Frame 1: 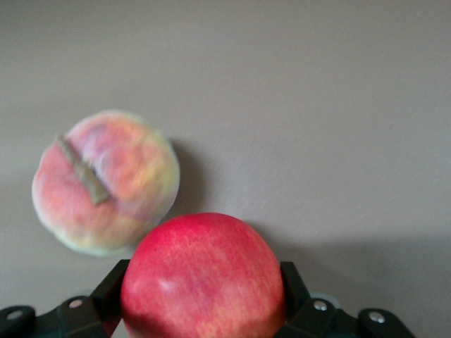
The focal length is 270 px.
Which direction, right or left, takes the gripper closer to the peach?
Left.

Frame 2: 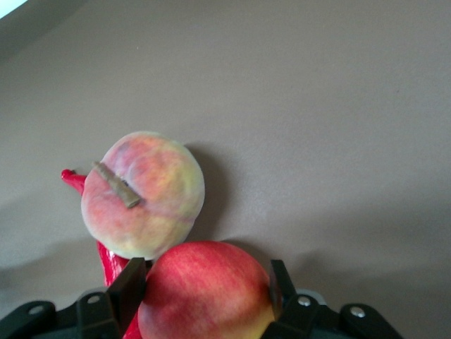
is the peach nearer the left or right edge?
Left.

